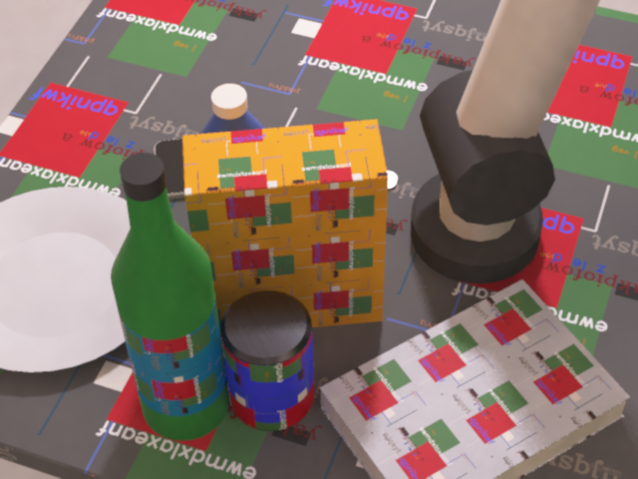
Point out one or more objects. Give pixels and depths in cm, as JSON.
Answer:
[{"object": "box", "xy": [293, 216], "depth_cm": 100.1}, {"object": "bottle", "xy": [167, 310], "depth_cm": 90.9}]

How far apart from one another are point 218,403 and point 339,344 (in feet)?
0.436

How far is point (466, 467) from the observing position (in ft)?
3.270

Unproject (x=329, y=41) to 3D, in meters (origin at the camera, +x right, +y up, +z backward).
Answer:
(0.012, 0.220, -1.370)

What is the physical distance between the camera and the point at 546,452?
102.1cm

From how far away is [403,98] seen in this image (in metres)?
1.312

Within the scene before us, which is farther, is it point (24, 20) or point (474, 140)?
point (24, 20)

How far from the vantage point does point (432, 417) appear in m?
1.027

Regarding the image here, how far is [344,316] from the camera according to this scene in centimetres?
111.6

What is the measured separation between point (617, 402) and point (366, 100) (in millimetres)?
445

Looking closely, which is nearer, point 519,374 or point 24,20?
point 519,374

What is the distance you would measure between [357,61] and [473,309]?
1.224 feet

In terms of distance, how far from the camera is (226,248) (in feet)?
3.364

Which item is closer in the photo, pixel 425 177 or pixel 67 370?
pixel 67 370

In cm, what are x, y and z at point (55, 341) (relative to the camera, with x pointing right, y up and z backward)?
(-23.8, -9.2, -111.2)

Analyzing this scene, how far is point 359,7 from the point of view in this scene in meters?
1.406

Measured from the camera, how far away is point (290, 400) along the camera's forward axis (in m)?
1.023

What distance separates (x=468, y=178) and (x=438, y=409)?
7.72 inches
